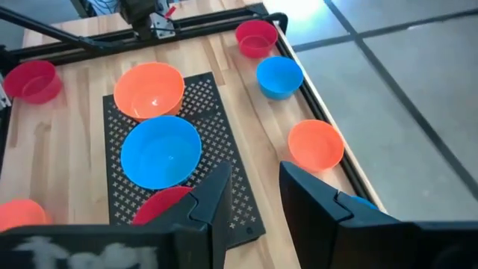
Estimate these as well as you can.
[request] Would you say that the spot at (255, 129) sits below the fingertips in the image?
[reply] no
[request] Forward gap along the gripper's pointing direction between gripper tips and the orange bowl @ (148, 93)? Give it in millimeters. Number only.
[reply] 363
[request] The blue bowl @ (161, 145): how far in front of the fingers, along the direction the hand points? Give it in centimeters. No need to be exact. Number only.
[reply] 27
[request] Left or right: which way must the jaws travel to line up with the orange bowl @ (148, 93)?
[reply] left
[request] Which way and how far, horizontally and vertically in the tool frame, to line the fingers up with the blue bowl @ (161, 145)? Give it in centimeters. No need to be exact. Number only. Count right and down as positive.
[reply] [-14, 10]
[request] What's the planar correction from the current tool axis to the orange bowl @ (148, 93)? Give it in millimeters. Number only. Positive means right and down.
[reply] [-181, 34]
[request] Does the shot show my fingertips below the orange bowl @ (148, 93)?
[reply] yes
